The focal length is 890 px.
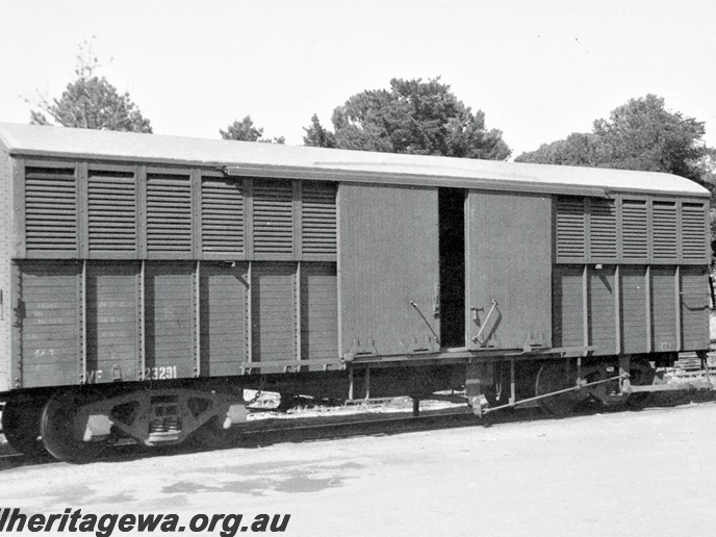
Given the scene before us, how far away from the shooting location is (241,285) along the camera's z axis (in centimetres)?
1123

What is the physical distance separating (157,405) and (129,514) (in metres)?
3.31

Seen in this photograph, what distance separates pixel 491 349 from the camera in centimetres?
1291

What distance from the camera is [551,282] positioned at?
13.4 meters

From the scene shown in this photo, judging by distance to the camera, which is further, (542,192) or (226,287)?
(542,192)

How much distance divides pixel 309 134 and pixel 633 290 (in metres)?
40.4

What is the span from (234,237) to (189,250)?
0.63 metres

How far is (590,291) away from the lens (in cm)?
1402

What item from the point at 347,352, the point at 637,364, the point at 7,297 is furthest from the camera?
the point at 637,364

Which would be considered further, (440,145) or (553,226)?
(440,145)

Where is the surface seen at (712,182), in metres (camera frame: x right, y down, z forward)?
(21.31, -5.16, 53.45)

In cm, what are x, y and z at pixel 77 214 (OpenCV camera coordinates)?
(-318, -61, 1013)

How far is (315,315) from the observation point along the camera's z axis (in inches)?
463

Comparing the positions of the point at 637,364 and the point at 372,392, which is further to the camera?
the point at 637,364

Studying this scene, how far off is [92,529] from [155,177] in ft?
15.4

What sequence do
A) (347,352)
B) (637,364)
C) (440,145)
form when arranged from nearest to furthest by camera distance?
(347,352) → (637,364) → (440,145)

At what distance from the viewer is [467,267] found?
1269 centimetres

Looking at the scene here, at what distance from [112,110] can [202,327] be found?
3020 cm

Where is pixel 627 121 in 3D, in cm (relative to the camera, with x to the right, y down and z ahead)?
(2157, -1180, 7132)

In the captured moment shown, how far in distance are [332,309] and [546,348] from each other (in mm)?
3592

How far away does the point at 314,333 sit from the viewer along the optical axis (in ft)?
38.4

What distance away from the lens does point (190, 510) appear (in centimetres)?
783

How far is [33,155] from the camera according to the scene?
987 cm
